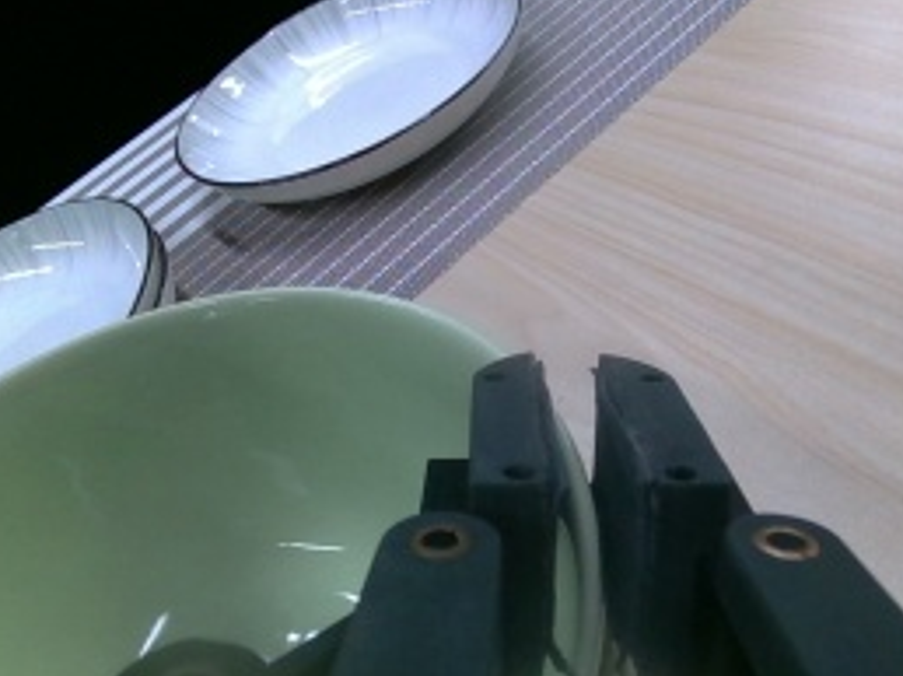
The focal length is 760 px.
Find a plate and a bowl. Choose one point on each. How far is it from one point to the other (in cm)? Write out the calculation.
Plate: pixel (372, 71), depth ≈ 42.0 cm
Bowl: pixel (148, 502), depth ≈ 18.5 cm
Offset in the image plane ≈ 19.9 cm
Depth offset = 42.0 - 18.5 = 23.5 cm
Distance = sqrt(offset in the image plane^2 + depth offset^2) = sqrt(19.9^2 + 23.5^2) = 30.8 cm
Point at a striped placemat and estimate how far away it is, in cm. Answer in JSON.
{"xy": [621, 12], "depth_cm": 36.5}
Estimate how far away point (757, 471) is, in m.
0.195
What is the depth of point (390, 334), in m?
0.162
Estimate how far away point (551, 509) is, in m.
0.078
